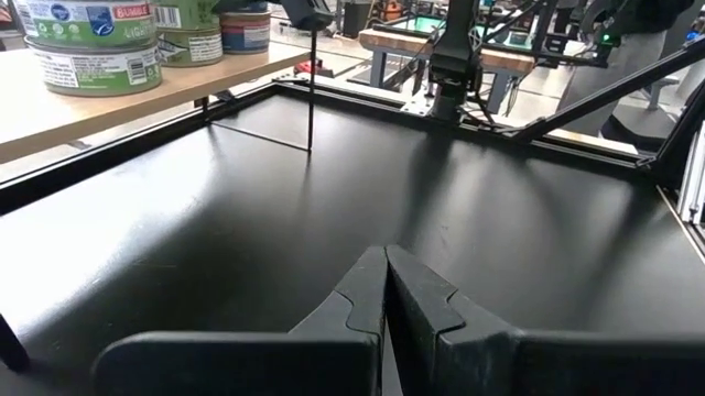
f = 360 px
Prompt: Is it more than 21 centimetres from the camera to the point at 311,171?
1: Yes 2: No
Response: 1

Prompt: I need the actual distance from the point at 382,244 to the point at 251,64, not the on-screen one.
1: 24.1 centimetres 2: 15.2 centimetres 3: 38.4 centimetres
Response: 1

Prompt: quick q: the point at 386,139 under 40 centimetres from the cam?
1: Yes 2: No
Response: 2

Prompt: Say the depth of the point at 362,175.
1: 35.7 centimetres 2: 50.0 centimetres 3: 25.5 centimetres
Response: 2

